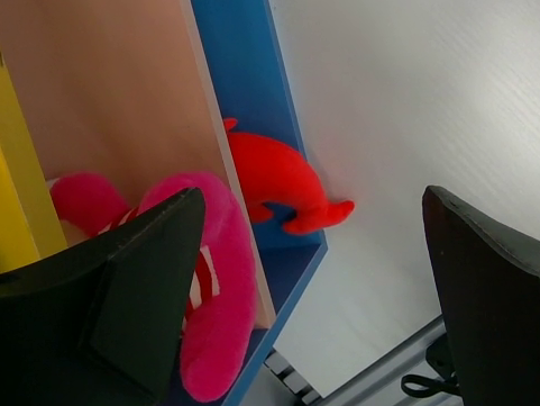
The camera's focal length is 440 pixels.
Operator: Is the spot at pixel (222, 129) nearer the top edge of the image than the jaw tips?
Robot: yes
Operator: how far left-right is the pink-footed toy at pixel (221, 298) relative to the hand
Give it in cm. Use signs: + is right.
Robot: -4.6
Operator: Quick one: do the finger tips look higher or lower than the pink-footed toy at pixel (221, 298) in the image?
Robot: higher
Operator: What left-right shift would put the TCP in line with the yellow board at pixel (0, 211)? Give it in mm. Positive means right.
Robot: -106
